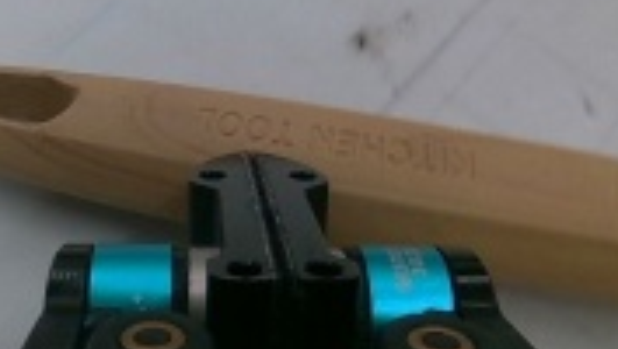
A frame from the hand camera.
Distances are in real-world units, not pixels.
1. Measure how far the point at (413, 329) and the point at (295, 326) are from each other.
1 cm
2. Depth of the point at (295, 326) from the viewer?
7 cm
3. Say how far the point at (221, 40) is from the point at (96, 47).
2 cm
4. What's the straight distance from the point at (518, 315) over to the point at (497, 218)?
3 cm
5. Does the point at (96, 47) or the point at (413, 329) sit farther from the camera?
the point at (96, 47)
6. Depth estimate for the point at (40, 249), please.
11 cm
7. What's the distance to the point at (221, 40) from the camera position?
13 cm
8. How much more remote from the camera is the point at (518, 315) than the point at (497, 218)?
2 cm
